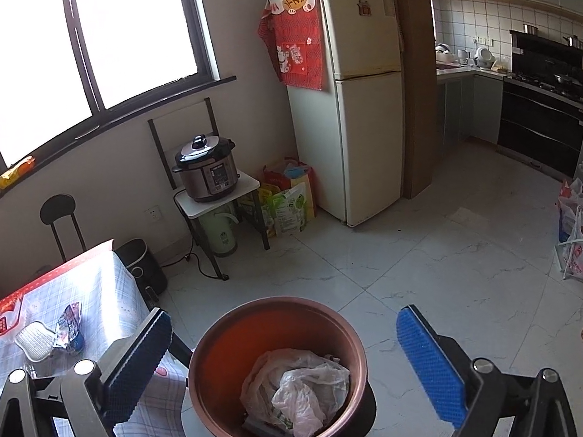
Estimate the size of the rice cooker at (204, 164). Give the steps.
Actual size ~ 31.8 cm
Edges: (201, 134), (208, 201)
Apparent size = sqrt((208 - 201)**2 + (201 - 134)**2) = 67 px
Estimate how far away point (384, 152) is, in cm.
145.9
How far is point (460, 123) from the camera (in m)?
2.187
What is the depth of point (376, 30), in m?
1.040
